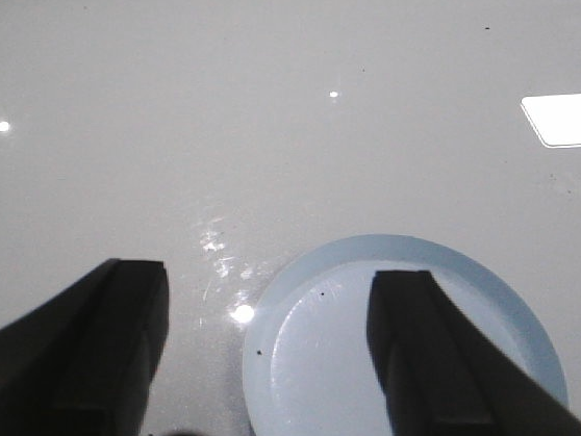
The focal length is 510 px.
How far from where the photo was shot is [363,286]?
1.205ft

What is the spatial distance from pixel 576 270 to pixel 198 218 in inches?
11.08

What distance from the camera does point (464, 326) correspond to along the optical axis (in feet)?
0.310

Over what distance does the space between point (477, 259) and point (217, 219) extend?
199 mm

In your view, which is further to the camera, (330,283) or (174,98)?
(174,98)

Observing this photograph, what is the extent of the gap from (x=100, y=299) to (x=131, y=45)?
54.8 cm

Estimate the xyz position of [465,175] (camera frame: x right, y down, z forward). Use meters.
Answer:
(0.148, -0.036, 0.436)

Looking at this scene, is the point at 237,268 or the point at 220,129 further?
the point at 220,129

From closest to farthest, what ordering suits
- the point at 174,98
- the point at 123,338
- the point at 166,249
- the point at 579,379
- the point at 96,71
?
the point at 123,338 → the point at 579,379 → the point at 166,249 → the point at 174,98 → the point at 96,71

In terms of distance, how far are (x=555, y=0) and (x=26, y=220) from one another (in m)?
0.633

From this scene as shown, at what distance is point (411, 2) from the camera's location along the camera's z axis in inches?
24.61

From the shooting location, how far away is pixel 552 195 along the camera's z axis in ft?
1.377

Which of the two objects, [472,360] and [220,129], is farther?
[220,129]

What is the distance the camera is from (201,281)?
0.372 meters

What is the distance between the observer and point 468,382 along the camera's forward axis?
8.2 cm

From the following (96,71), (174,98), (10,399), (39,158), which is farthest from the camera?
(96,71)

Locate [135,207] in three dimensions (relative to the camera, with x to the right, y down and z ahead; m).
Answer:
(-0.128, -0.009, 0.419)

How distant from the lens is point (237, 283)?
370 mm

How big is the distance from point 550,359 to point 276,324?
0.170 meters

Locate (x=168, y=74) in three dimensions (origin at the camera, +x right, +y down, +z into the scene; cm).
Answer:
(-13.2, -15.5, 54.0)

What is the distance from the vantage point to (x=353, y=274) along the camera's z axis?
37.3cm

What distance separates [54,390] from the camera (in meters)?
0.079
